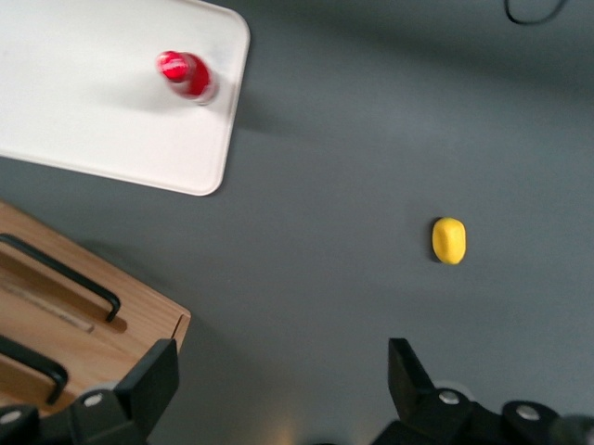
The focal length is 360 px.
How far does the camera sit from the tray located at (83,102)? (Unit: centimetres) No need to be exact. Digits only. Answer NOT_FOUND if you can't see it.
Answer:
50
